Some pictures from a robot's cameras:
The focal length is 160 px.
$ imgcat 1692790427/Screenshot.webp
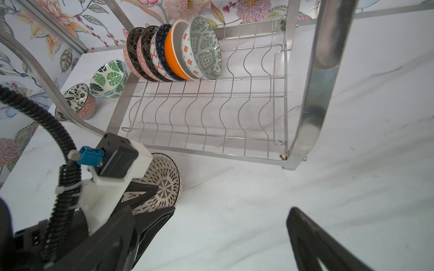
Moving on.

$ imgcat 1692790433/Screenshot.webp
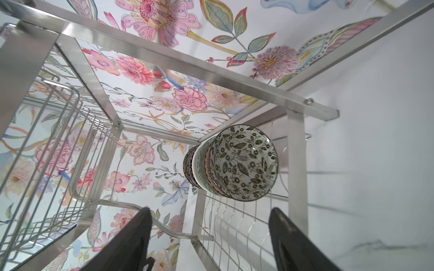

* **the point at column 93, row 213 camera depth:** 392 mm
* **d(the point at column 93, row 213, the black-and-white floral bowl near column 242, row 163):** 396 mm
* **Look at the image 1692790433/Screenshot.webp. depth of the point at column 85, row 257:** 720 mm
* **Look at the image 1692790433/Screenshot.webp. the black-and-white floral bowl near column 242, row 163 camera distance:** 307 mm
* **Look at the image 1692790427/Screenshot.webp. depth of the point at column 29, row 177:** 442 mm
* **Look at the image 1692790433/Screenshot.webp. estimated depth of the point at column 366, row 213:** 181 mm
